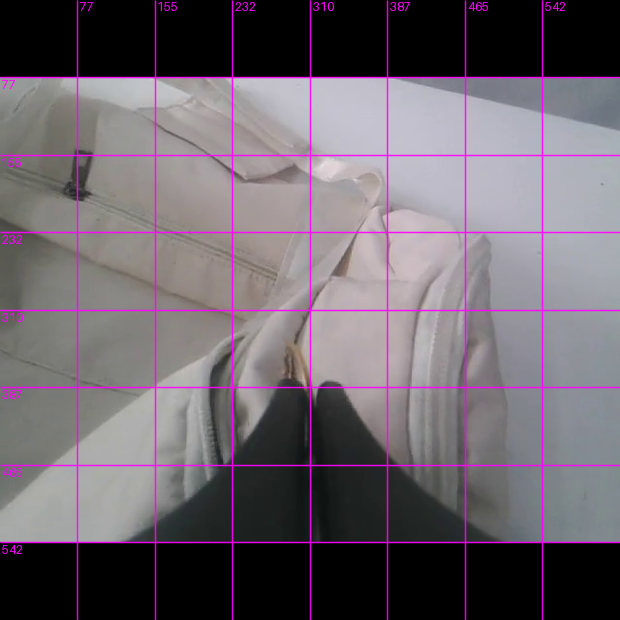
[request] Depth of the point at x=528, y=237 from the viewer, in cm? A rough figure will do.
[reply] 37
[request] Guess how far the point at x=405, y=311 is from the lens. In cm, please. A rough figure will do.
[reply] 17
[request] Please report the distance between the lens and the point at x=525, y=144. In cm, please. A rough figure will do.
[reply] 42
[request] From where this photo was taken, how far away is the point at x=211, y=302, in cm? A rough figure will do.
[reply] 30
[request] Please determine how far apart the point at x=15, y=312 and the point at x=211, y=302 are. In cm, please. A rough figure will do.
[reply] 11
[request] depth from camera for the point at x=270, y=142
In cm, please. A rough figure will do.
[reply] 36
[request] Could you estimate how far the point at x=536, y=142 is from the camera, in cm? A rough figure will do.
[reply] 42
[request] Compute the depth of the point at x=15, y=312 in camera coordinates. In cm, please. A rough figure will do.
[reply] 28
